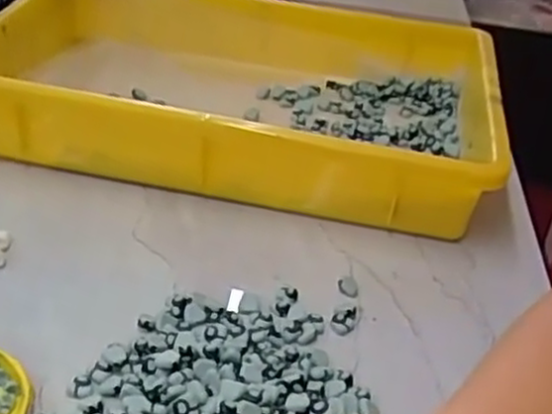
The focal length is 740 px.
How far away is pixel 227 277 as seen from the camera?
16.94 inches

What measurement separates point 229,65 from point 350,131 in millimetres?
140

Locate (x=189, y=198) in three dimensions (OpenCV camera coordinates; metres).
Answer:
(-0.058, -0.005, 0.497)

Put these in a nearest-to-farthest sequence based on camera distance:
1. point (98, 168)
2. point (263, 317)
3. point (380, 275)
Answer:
point (263, 317)
point (380, 275)
point (98, 168)

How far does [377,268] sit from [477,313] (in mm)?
65

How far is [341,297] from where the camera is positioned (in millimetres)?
429

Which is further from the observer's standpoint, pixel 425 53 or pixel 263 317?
pixel 425 53

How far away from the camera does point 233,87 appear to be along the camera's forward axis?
0.66m

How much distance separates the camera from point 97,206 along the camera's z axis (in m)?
0.49

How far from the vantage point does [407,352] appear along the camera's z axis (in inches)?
15.63

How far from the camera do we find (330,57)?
0.67m

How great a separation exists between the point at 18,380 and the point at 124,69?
37.3 centimetres

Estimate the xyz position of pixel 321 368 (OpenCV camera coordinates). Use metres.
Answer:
(0.023, 0.082, 0.369)

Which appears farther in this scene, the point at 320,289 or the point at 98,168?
the point at 98,168

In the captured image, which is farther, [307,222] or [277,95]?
[277,95]

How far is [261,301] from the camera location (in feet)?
1.36

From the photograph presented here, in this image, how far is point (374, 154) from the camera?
0.45m

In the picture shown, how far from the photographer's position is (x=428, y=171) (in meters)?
0.45

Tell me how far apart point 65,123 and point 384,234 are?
0.708 ft

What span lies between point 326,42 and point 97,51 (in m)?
0.20

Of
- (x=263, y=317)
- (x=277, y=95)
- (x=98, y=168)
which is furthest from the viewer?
(x=277, y=95)

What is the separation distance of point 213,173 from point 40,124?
115 millimetres

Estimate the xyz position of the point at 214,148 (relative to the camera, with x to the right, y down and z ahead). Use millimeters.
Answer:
(-38, -36, 465)
